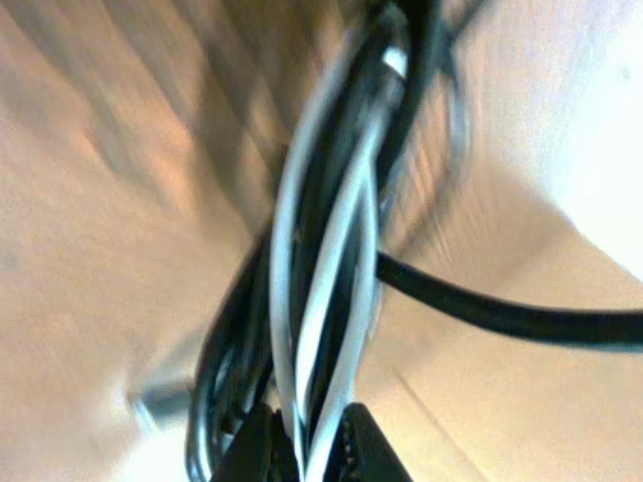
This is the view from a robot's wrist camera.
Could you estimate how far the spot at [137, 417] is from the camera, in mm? The camera is 255 millimetres from the spot at [137, 417].
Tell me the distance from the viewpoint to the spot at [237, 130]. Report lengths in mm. 143 millimetres or so.
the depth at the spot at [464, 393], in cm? I'd say 86.3 centimetres.
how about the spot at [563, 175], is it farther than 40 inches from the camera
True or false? false
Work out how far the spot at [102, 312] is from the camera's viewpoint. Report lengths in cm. 16.6 centimetres, roughly.
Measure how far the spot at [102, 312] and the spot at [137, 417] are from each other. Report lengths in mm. Around 114 millimetres, point to point.
